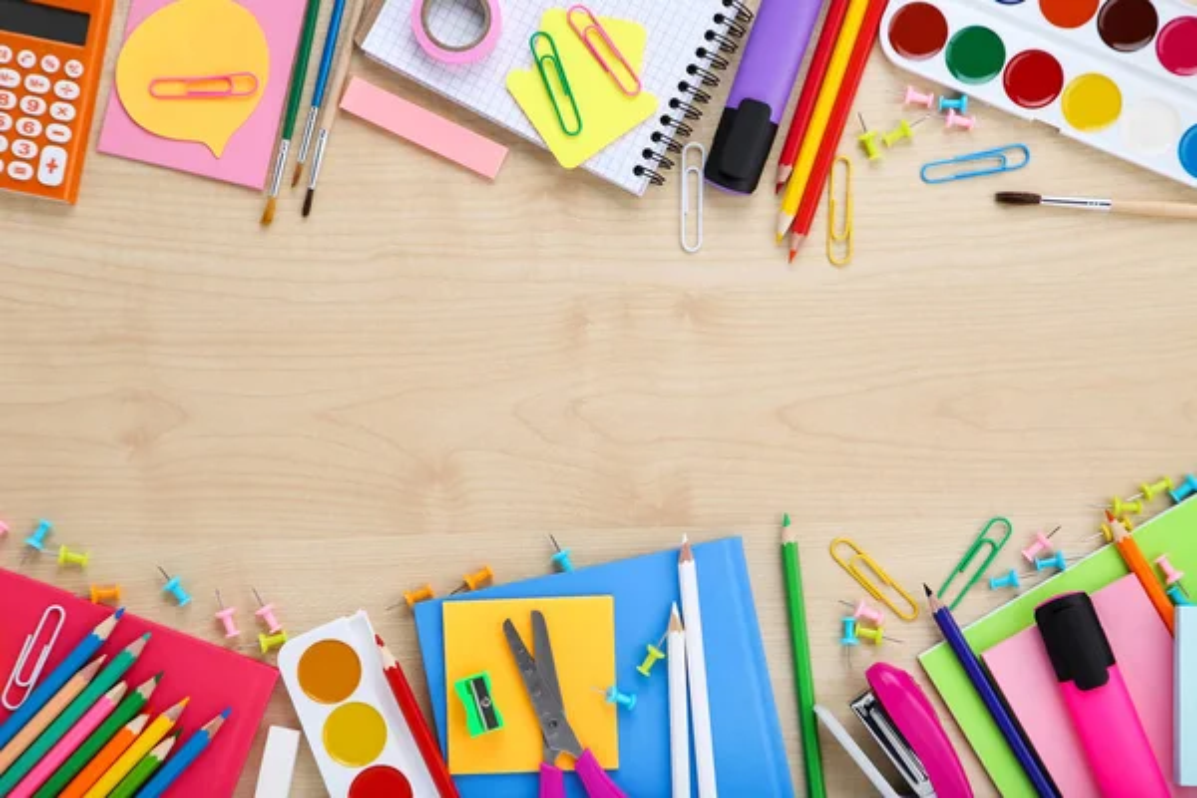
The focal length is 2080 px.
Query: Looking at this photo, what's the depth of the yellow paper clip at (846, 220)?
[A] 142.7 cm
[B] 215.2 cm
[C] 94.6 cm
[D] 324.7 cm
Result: C
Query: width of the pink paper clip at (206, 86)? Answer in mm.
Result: 10 mm
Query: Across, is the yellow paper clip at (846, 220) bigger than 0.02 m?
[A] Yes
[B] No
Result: B
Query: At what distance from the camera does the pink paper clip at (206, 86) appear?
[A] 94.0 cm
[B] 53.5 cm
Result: A
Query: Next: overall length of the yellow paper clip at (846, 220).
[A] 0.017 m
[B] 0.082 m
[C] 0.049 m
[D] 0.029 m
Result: C
